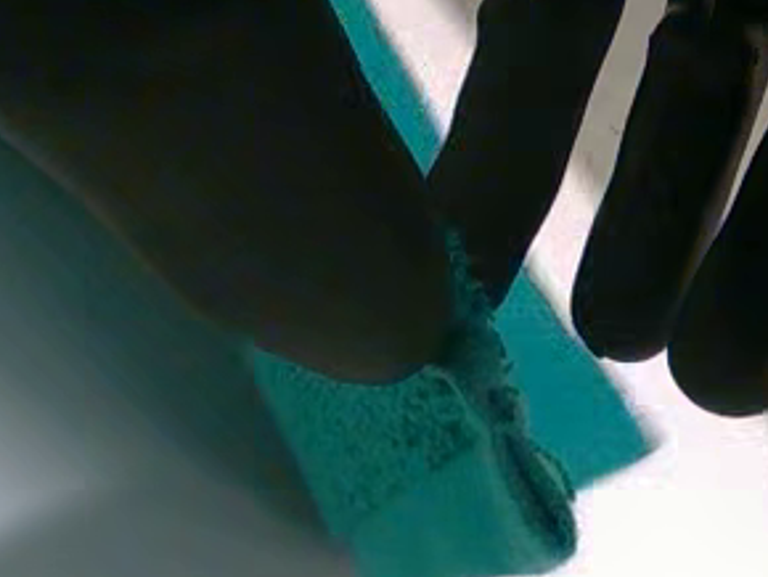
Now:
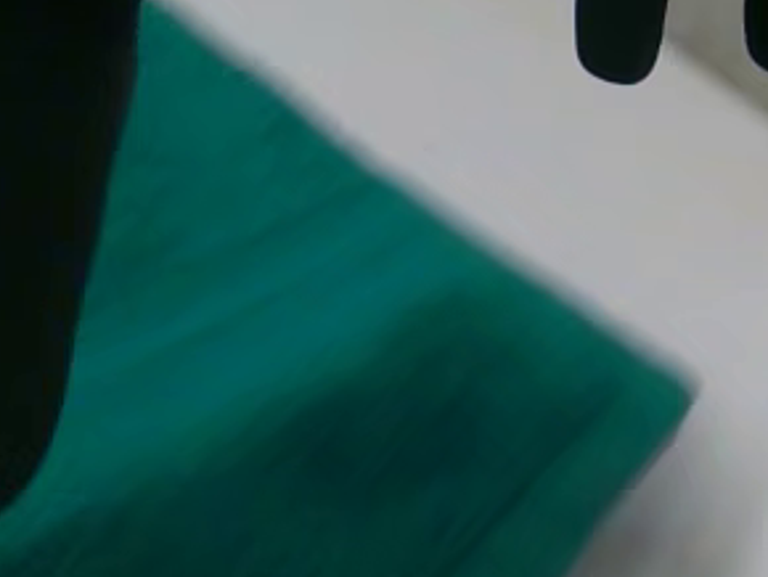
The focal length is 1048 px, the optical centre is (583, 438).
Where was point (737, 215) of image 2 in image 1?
[729, 528]
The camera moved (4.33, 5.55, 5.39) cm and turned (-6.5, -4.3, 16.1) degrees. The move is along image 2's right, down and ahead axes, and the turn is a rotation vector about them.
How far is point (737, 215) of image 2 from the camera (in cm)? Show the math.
Same point in image 1: (729, 528)
Lens distortion: small
Without the rotation = (729, 528) rotated by (6.5, 4.3, -16.1) degrees = (812, 355)
Shift in y = 355 − 215 = 140 px
Pixels from centre = 355 − 438 = -83 px
Depth = (focal length × move down − pixels from centre × move ahead) / shift = (1048 × 5.55 − (-83) × 5.39) / 140 = (5816.4 − (-447.37)) / 140 = 6263.77 / 140 = 44.7 cm
